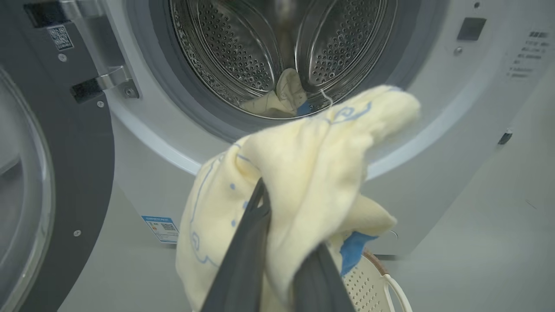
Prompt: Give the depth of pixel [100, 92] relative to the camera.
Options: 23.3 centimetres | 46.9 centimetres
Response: 23.3 centimetres

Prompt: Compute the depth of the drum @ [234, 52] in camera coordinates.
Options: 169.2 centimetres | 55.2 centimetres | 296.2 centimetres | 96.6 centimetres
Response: 55.2 centimetres

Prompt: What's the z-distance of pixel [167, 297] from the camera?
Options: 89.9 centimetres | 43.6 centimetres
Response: 43.6 centimetres

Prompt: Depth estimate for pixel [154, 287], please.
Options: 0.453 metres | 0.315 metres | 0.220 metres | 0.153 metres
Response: 0.453 metres

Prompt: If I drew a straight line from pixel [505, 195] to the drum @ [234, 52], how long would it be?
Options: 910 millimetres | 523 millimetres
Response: 910 millimetres

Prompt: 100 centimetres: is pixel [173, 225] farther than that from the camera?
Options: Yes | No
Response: No

